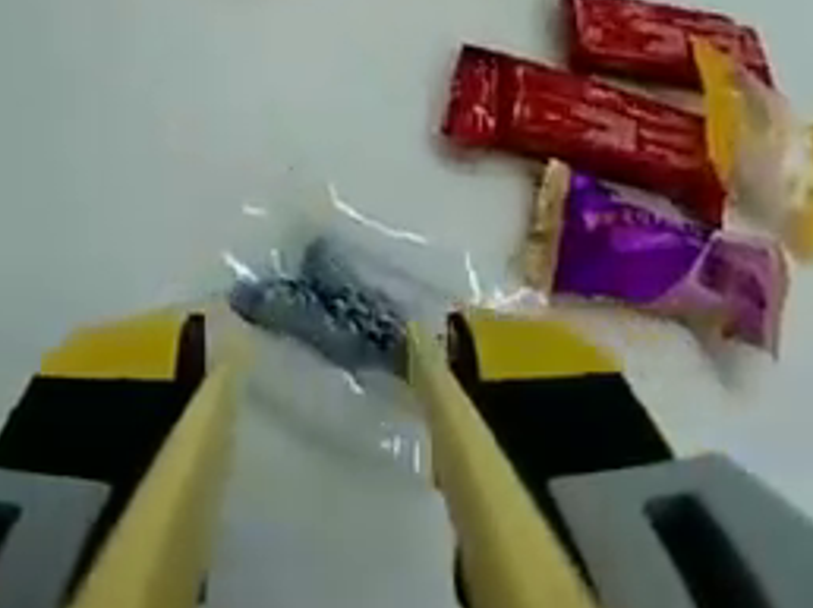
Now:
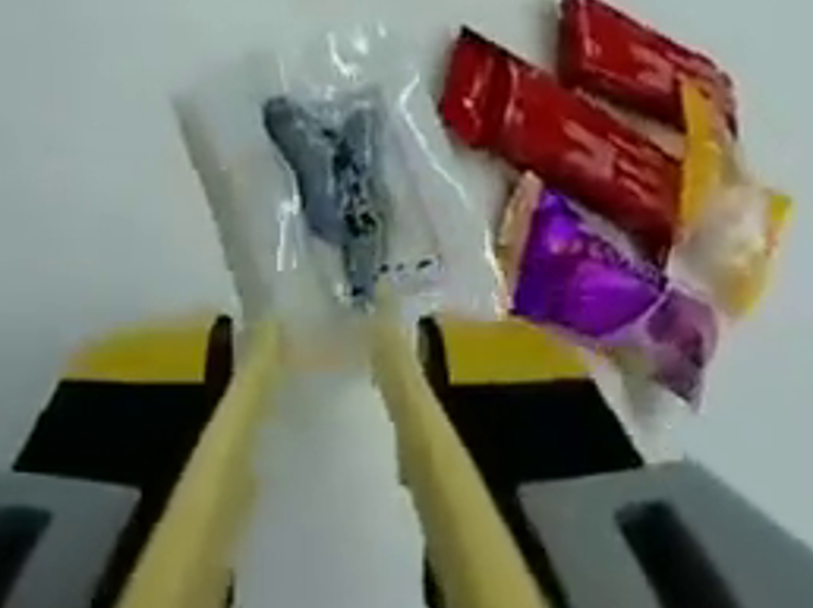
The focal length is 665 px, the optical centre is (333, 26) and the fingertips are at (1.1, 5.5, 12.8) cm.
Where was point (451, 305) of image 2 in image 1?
[482, 304]
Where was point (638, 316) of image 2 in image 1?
[686, 273]
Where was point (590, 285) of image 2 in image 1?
[629, 252]
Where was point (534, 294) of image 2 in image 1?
[576, 271]
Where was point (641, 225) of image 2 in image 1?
[677, 185]
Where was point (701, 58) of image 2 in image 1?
[713, 16]
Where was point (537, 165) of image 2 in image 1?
[558, 151]
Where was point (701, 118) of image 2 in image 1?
[719, 72]
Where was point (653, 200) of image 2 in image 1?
[685, 159]
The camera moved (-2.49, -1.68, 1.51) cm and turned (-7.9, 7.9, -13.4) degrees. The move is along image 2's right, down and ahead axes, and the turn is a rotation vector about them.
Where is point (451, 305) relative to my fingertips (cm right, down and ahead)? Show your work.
Same point in image 1: (482, 304)
Lens distortion: significant, but it mostly cancels in the depth
Corrected for the turn = (482, 304) rotated by (7.9, -7.9, 13.4) degrees = (330, 214)
Shift in x = 330 - 451 = -121 px
Pixels from centre = 330 - 333 = -3 px
Depth = (focal length × move right - pixels from centre × move ahead) / shift = (665 × (-2.49) - (-3) × 1.51) / (-121) = (-1655.85 - (-4.53)) / (-121) = -1651.32 / (-121) = 13.6 cm
Right of the camera ≈ 2.6 cm
Down from the camera ≈ 6.2 cm
From the fingertips = (right, down, depth) - fingertips = (2.6, 6.2, 13.6) - (1.1, 5.5, 12.8) = (1.5, 0.7, 0.8) cm
Is that point where the fingertips would close? maybe
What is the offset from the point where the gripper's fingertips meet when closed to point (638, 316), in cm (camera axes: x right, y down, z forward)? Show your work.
Same point in image 1: (686, 273)
Lens distortion: significant, but it mostly cancels in the depth
Corrected for the turn = (686, 273) rotated by (7.9, -7.9, 13.4) degrees = (515, 220)
Shift in x = 515 - 638 = -123 px
Pixels from centre = 515 - 333 = 182 px
Depth = (focal length × move right - pixels from centre × move ahead) / shift = (665 × (-2.49) - 182 × 1.51) / (-123) = (-1655.85 - 274.82) / (-123) = -1930.67 / (-123) = 15.7 cm
Right of the camera ≈ 8.4 cm
Down from the camera ≈ 8.0 cm
From the fingertips = (right, down, depth) - fingertips = (8.4, 8.0, 15.7) - (1.1, 5.5, 12.8) = (7.3, 2.5, 2.9) cm
Is that point where the fingertips would close? no
